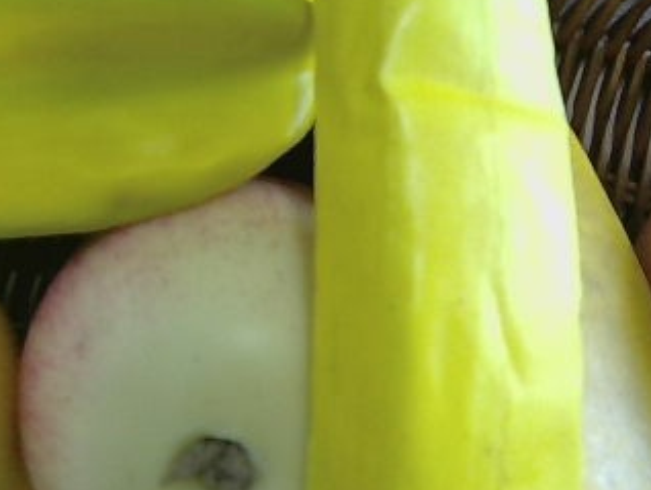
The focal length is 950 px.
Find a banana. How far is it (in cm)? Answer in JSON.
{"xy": [443, 482], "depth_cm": 11.7}
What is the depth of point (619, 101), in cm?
23.0
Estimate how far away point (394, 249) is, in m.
0.12
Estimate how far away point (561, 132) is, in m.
0.13
